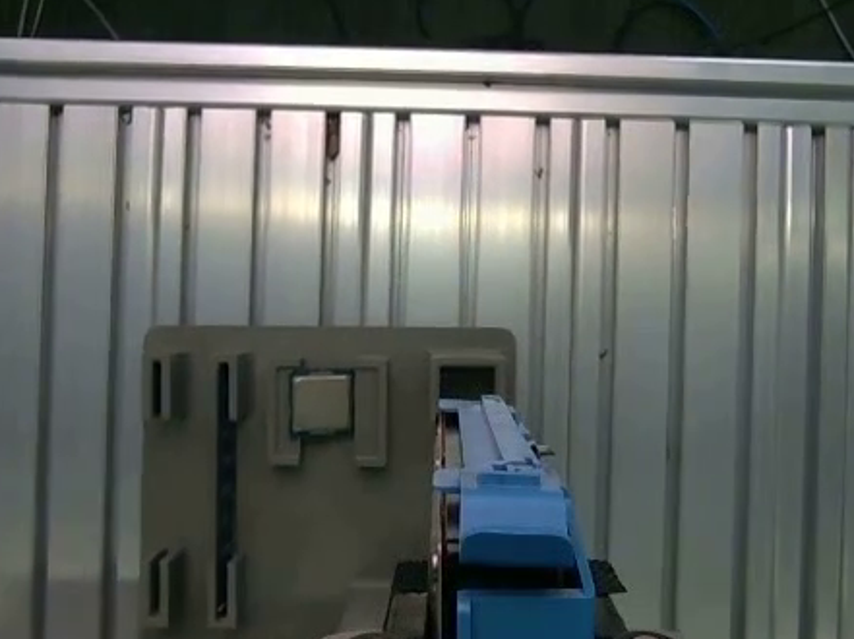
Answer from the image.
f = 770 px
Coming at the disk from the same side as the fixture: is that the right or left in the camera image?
Left

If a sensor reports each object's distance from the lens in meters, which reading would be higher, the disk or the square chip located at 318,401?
The square chip

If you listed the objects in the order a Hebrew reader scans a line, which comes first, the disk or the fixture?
The disk

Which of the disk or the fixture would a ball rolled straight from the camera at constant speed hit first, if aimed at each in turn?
The disk

